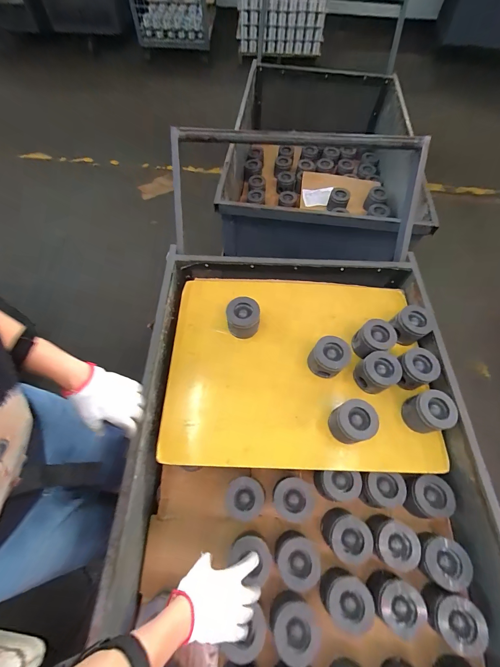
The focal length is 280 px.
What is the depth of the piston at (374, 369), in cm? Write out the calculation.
Opposite edges: (353, 373), (402, 373)
Actual size ≈ 12.0 cm
Size in the image = 402 − 353 = 49 px
Depth = focal length × actual size ÷ size in the image = 280 × 12.0 ÷ 49 = 68.6 cm
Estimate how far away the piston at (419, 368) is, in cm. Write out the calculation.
Opposite edges: (414, 347), (414, 389)
Actual size ≈ 10.2 cm
Size in the image = 389 − 347 = 42 px
Depth = focal length × actual size ÷ size in the image = 280 × 10.2 ÷ 42 = 68.0 cm
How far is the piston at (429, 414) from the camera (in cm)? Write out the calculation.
Opposite edges: (401, 411), (458, 411)
Actual size ≈ 13.0 cm
Size in the image = 458 − 401 = 57 px
Depth = focal length × actual size ÷ size in the image = 280 × 13.0 ÷ 57 = 63.9 cm
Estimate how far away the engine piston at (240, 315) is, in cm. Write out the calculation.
Opposite edges: (242, 296), (242, 339)
Actual size ≈ 11.1 cm
Size in the image = 339 − 296 = 43 px
Depth = focal length × actual size ÷ size in the image = 280 × 11.1 ÷ 43 = 72.3 cm
